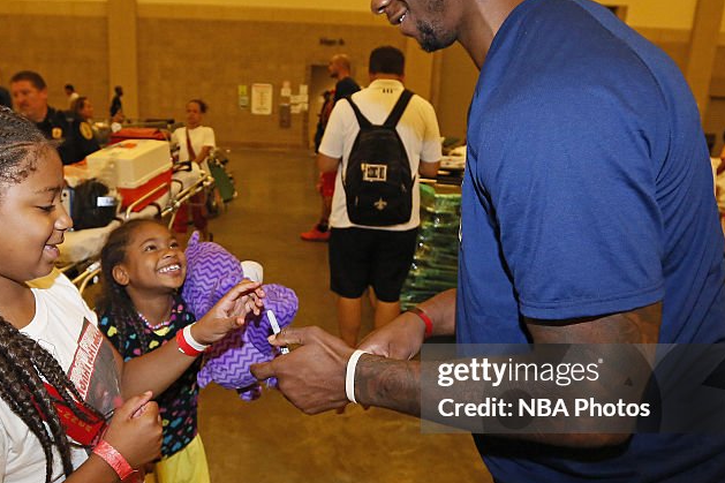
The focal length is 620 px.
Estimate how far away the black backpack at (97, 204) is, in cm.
347.9
